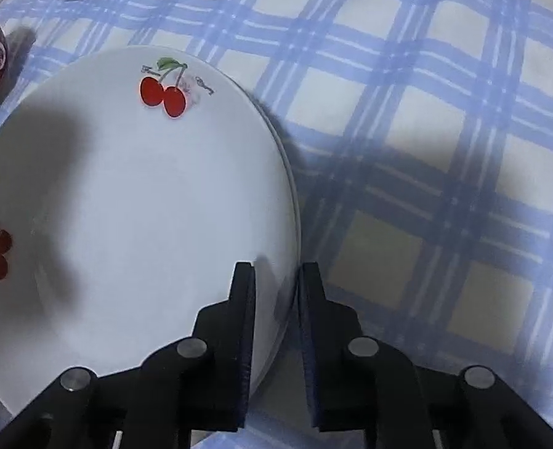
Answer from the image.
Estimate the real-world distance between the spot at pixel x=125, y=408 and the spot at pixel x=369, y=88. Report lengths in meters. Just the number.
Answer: 0.150
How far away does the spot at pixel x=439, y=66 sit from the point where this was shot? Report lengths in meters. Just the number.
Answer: 0.147
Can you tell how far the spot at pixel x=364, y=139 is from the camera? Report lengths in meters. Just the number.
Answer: 0.150
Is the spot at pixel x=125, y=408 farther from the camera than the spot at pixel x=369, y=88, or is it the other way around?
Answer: spot at pixel x=369, y=88
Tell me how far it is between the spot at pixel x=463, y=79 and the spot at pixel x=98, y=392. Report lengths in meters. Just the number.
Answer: 0.172
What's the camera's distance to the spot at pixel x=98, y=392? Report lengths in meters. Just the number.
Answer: 0.069
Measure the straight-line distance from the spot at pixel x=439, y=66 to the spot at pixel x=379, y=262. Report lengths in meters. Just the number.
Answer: 0.091
